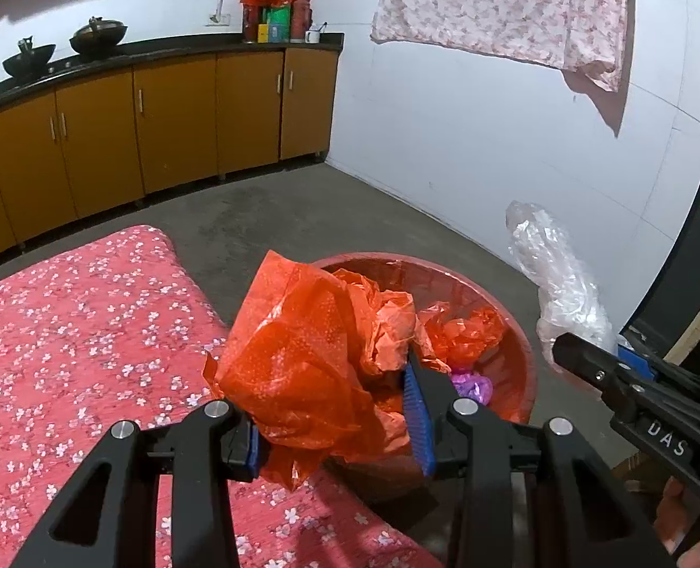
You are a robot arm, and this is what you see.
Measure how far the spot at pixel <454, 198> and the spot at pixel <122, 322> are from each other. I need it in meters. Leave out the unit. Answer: 1.38
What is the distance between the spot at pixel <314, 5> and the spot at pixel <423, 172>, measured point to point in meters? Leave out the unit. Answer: 1.30
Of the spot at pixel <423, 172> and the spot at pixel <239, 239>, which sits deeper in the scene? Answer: spot at pixel <423, 172>
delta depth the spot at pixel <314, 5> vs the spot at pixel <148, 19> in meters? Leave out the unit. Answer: 0.37
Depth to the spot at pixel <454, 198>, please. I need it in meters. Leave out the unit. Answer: 1.38
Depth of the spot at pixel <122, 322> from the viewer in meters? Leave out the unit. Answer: 0.25
